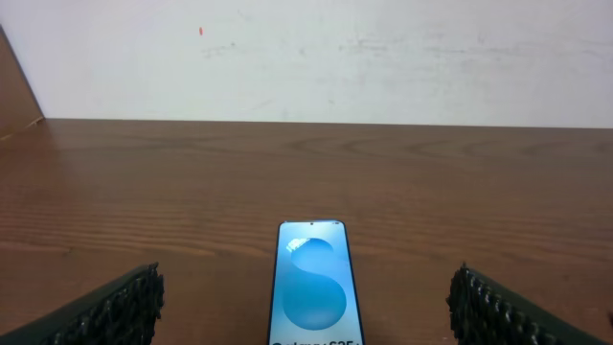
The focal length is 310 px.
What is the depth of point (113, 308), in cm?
7.2
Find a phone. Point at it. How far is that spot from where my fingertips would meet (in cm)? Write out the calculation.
Where the fingertips would meet: at (306, 283), depth ~ 9.5 cm
Phone: at (313, 301), depth ~ 26.6 cm
Ahead = object depth - fingertip depth = 26.6 - 9.5 = 17.1 cm
Right of the fingertips ~ 0.5 cm
Down from the fingertips ~ 7.7 cm
Total distance = sqrt(ahead**2 + right**2 + down**2) = sqrt(17.1**2 + 0.5**2 + 7.7**2) = 18.8 cm
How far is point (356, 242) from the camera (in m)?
0.336
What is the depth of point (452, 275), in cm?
30.1
